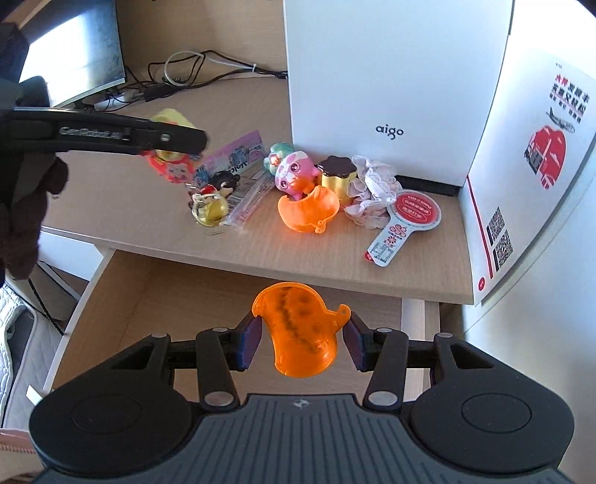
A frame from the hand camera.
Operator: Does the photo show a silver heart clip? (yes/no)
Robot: No
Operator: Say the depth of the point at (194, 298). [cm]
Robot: The distance between the lens and the point at (194, 298) is 36.8 centimetres.
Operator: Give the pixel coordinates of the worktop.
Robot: (157, 208)
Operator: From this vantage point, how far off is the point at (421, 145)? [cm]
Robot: From where the picture was taken, the point at (421, 145) is about 25.0 centimetres away.
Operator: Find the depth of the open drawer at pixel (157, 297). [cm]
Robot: Relative to the camera, the open drawer at pixel (157, 297) sits at a depth of 36.8 centimetres.
